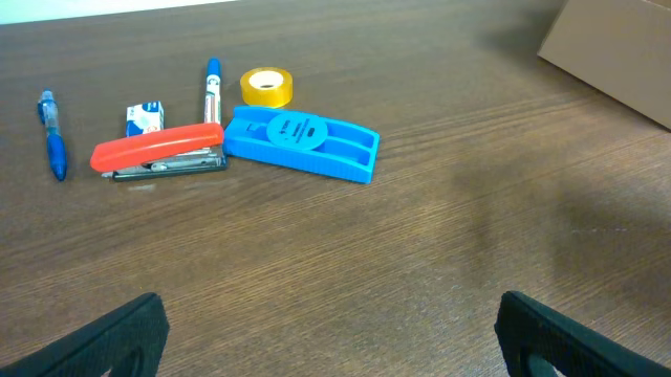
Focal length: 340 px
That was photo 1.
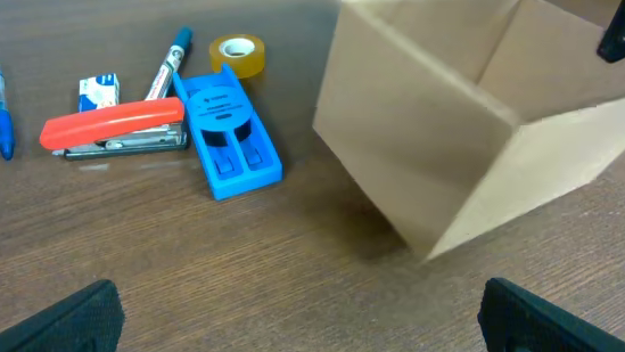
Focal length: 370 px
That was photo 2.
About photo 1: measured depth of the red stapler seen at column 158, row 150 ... 10.6 in.
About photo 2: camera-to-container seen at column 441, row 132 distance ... 7.1 in.
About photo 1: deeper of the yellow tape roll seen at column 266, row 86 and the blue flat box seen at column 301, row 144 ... The yellow tape roll.
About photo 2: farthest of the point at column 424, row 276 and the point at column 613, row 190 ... The point at column 613, row 190.
